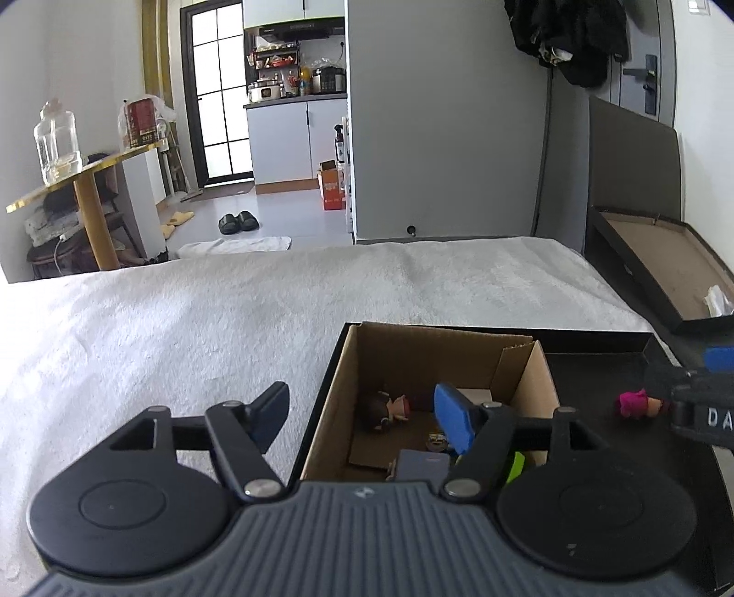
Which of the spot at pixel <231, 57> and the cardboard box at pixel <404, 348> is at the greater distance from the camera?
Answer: the spot at pixel <231, 57>
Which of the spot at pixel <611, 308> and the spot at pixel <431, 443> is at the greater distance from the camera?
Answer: the spot at pixel <611, 308>
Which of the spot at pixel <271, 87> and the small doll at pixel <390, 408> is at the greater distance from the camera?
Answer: the spot at pixel <271, 87>
